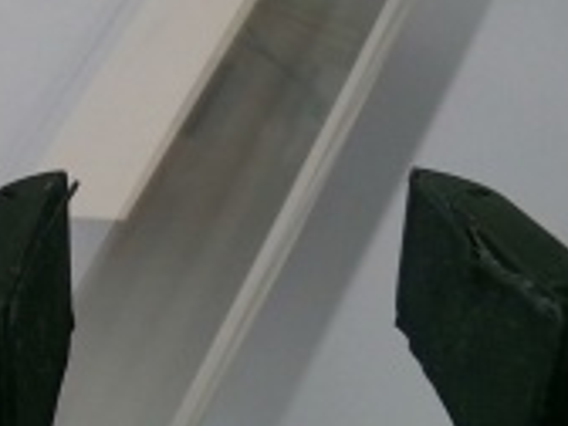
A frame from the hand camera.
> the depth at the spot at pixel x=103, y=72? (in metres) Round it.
0.35 metres.
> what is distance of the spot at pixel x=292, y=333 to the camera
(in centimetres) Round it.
26 centimetres.
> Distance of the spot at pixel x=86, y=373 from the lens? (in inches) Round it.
11 inches.
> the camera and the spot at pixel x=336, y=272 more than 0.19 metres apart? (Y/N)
Y.
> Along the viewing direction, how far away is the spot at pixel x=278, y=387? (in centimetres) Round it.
26 centimetres.
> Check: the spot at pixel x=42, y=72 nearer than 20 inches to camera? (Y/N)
Y.
